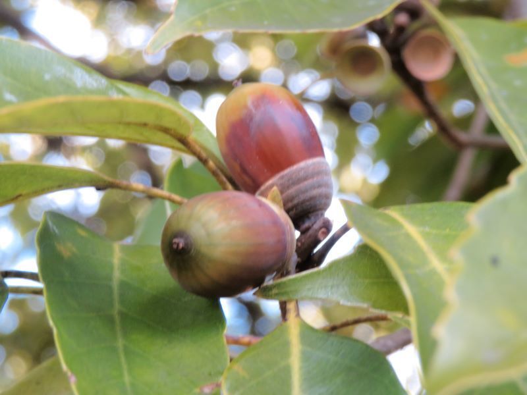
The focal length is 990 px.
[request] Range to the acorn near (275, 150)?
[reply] 12.7 centimeters
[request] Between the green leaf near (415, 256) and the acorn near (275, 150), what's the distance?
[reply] 2.6 centimeters
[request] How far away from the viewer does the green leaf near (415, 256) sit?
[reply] 11.0 centimeters
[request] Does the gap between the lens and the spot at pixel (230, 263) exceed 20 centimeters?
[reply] No
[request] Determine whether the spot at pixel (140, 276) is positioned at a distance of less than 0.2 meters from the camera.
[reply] Yes
